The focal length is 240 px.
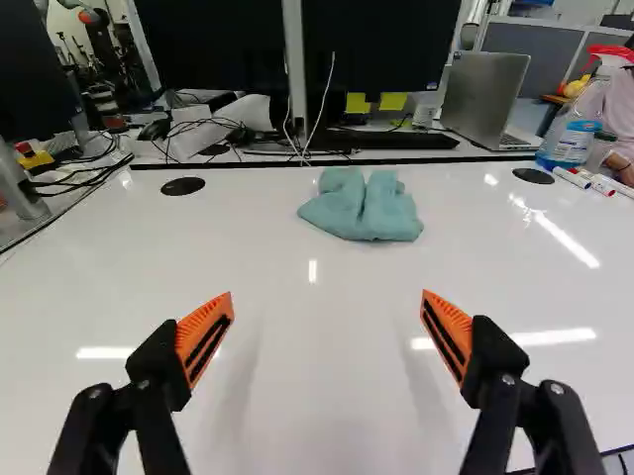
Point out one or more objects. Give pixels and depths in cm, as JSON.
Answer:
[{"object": "green towel", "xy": [364, 207], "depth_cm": 41.6}, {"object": "spray bottle", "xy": [574, 123], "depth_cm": 54.1}]

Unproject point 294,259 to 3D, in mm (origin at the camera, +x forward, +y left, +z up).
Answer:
(337, 45, -19)

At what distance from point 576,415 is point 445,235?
0.328 metres

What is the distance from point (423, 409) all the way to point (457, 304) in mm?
132

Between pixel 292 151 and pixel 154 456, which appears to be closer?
pixel 154 456

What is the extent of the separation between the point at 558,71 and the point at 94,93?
10.586ft

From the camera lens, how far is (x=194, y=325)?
13.7 cm

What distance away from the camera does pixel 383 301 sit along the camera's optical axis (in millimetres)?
285

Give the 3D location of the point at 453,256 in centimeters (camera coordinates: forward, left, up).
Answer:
(34.8, -18.8, -1.6)

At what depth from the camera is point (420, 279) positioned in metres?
0.312

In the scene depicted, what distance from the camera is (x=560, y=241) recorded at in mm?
379

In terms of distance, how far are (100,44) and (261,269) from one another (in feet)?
15.119

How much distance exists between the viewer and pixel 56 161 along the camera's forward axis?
0.621 m

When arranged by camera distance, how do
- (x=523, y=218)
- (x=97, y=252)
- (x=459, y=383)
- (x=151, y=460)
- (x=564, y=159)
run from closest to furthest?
(x=151, y=460) < (x=459, y=383) < (x=97, y=252) < (x=523, y=218) < (x=564, y=159)

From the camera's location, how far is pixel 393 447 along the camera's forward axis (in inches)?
7.03

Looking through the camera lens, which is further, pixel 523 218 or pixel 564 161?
pixel 564 161

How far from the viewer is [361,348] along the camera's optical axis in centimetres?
23.9

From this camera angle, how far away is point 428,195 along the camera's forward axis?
495 mm
